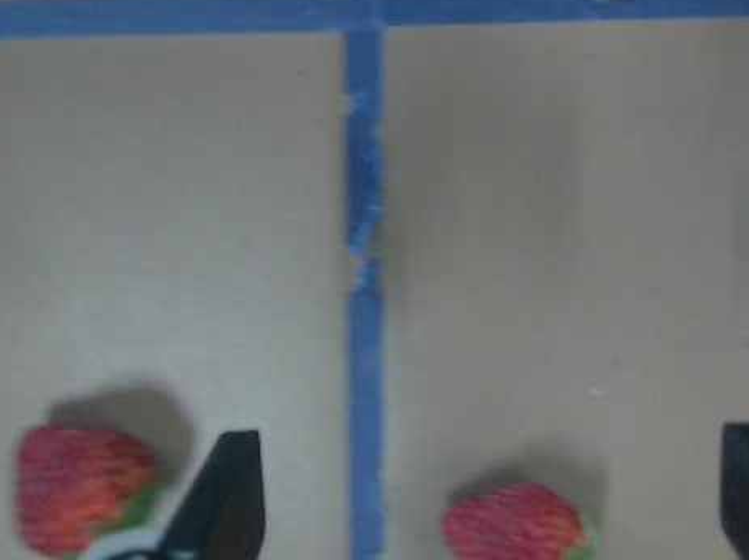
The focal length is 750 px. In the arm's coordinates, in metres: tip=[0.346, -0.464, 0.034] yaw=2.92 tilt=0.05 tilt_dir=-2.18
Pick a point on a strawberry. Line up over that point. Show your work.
Strawberry: at (82, 478)
Going straight down, the gripper lands at: (474, 383)
Gap right in the image ≈ -0.099 m
Gap up in the image ≈ -0.017 m
Image right, in the arm's axes = (cos(yaw), sin(yaw)) = (cos(2.92), sin(2.92)) = (-0.976, 0.220)
Image up, in the arm's axes = (-sin(yaw), cos(yaw)) = (-0.220, -0.976)
Move = gap right * image right + gap up * image up = -0.099 * (-0.976, 0.220) + (-0.017) * (-0.220, -0.976) = (0.100, -0.005) m
Target = tip + move = (0.346, -0.464) + (0.100, -0.005) = (0.446, -0.469) m
Length of the move = sqrt(0.100^2 + (-0.005)^2) = 0.100 m
Lined up before the move (within 0.02 m)? 0.100 >= 0.02, so no
